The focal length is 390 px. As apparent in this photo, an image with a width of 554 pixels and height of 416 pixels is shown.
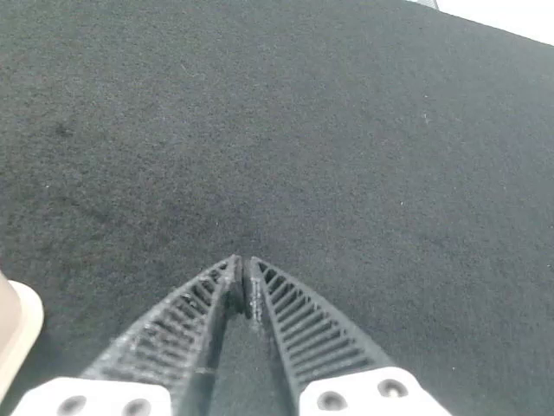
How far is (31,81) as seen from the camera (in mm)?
228

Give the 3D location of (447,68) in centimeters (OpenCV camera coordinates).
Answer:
(13.6, -10.4, 30.8)

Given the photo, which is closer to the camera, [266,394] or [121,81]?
[266,394]

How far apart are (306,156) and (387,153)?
54 mm

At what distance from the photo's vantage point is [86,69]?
23.8 centimetres

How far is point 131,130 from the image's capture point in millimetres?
221

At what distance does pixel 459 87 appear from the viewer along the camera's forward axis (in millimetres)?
299

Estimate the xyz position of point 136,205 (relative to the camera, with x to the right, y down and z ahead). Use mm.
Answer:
(-69, 2, 199)

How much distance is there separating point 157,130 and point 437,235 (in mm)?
171

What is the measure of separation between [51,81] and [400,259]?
22.3cm

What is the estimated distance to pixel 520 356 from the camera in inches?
7.88

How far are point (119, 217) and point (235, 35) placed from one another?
157mm

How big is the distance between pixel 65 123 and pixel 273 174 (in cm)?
11.7

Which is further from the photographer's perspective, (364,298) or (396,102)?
(396,102)

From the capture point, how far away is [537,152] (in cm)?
28.0

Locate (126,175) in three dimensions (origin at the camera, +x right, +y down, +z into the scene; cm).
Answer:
(-7.6, -1.4, 20.7)

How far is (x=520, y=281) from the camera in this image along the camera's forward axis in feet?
0.73

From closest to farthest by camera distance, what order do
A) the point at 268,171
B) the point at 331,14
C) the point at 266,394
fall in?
the point at 266,394 < the point at 268,171 < the point at 331,14

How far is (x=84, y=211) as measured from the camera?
0.634ft

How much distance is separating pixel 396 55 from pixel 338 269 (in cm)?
18.8

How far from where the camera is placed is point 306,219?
21.4 cm

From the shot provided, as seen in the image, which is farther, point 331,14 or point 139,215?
point 331,14

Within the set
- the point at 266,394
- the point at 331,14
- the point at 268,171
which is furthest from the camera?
the point at 331,14
